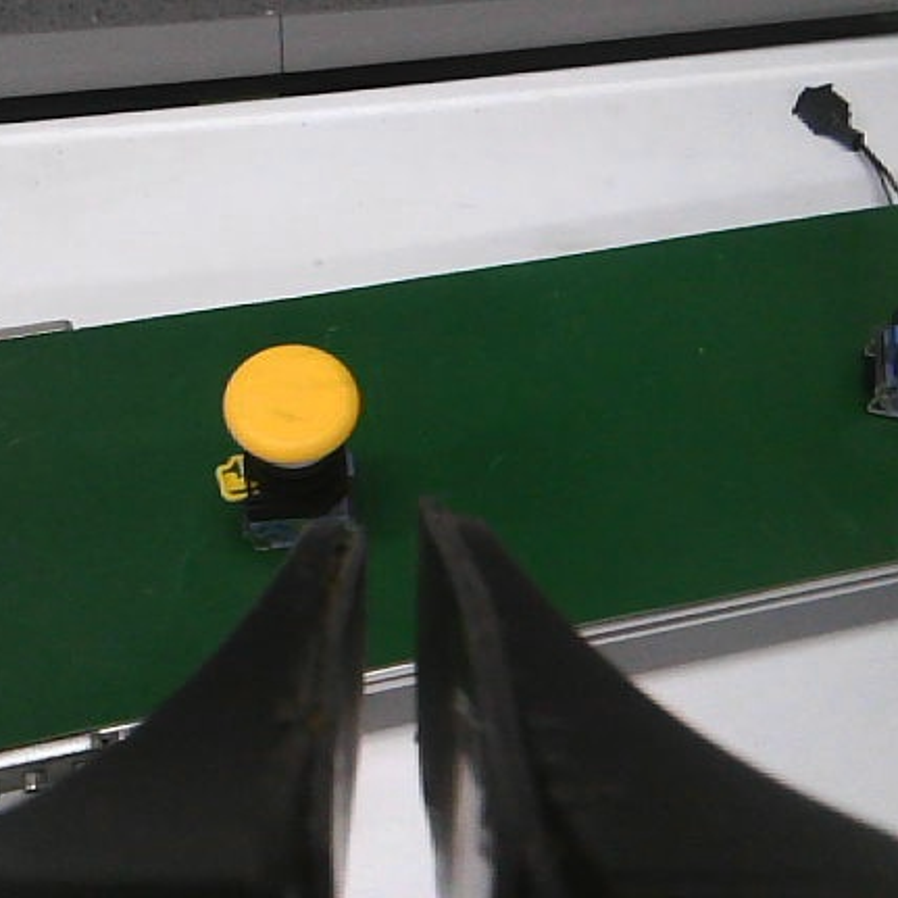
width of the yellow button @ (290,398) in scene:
3.8 centimetres.
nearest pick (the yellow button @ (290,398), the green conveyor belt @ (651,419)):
The yellow button.
